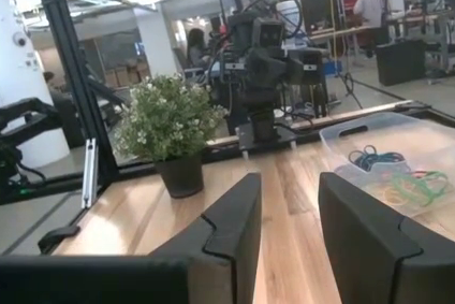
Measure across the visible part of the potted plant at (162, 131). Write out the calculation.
True size ≈ 14.0 cm
Endpoints: (121, 117), (204, 147)
Size in pixels = √((204 − 121)² + (147 − 117)²) = 88 px
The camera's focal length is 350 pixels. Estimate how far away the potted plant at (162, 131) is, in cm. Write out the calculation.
Depth = focal length × true size / size in pixels = 350 × 14.0 / 88 = 55.7 cm
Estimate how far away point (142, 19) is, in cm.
447.2
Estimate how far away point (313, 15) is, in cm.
442.0
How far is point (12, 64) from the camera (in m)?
3.66
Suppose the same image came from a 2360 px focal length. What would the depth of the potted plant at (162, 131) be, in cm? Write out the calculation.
Depth = focal length × true size / size in pixels = 2360 × 14.0 / 88 = 375.5 cm
